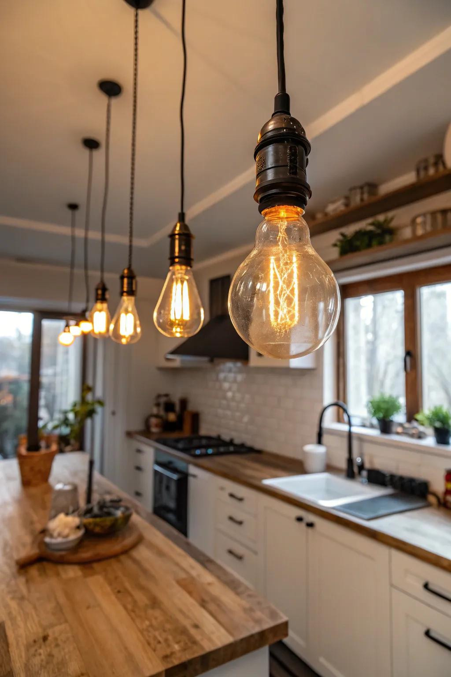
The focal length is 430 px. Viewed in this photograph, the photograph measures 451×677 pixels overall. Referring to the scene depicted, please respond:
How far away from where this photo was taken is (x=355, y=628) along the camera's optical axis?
1882mm

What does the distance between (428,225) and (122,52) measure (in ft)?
5.11

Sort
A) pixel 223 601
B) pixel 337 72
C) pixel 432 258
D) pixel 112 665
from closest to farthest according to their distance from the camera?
pixel 112 665
pixel 223 601
pixel 337 72
pixel 432 258

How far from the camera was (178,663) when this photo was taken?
1.03 m

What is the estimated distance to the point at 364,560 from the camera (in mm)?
1857

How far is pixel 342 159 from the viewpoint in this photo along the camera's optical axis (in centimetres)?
215

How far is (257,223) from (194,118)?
1.20 meters

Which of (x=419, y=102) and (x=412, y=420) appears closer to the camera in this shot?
(x=419, y=102)

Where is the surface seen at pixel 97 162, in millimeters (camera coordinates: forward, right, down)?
(2391, -716, -986)

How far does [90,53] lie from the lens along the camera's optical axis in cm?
155

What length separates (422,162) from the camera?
6.86 feet

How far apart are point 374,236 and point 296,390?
1299mm

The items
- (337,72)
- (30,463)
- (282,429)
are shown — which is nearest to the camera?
(337,72)

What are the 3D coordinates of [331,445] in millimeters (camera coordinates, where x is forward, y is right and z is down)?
(2924, 731, 734)

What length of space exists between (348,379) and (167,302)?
223 centimetres

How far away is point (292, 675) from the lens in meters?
2.17

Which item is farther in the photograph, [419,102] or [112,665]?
[419,102]

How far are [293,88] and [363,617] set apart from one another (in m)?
2.24

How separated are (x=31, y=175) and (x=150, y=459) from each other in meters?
2.69

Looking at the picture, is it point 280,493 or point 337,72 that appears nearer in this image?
point 337,72

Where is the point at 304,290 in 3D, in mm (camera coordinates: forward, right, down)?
(571, 106, -64)

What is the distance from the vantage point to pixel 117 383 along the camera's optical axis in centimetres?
483

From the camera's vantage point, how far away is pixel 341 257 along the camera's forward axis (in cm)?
255
